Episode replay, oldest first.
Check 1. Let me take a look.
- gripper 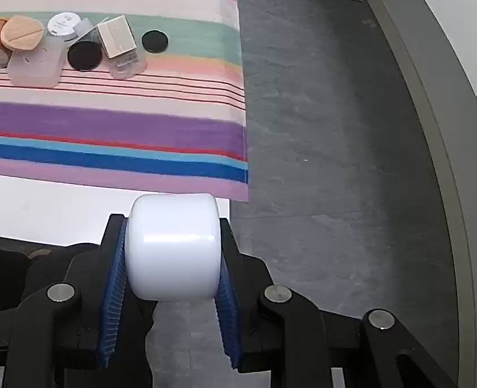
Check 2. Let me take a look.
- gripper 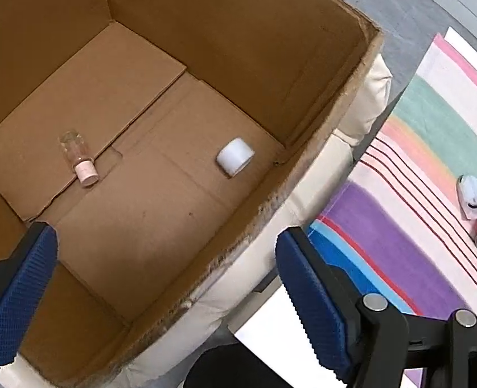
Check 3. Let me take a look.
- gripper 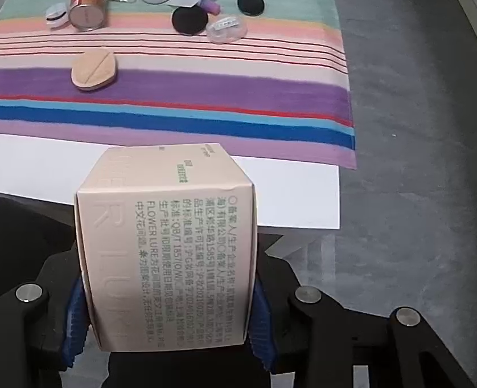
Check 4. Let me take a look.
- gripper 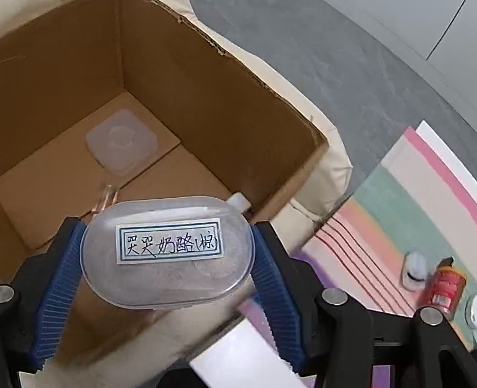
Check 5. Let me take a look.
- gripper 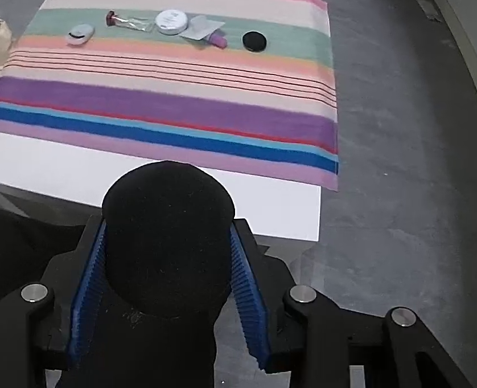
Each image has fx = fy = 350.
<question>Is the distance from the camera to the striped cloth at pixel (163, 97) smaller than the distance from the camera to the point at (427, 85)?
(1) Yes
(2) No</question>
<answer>1</answer>
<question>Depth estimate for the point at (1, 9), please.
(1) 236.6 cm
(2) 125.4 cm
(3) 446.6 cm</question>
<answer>2</answer>
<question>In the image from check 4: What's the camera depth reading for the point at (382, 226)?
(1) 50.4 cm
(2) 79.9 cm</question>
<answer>1</answer>
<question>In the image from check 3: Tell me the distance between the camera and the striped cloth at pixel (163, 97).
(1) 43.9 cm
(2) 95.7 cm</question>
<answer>1</answer>
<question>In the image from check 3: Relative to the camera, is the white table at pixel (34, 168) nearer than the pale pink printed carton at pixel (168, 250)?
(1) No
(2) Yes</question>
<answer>1</answer>
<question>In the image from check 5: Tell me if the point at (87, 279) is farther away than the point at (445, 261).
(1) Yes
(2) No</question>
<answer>2</answer>
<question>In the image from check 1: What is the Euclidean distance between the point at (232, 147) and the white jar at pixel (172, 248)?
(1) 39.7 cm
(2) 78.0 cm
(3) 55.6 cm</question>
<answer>1</answer>
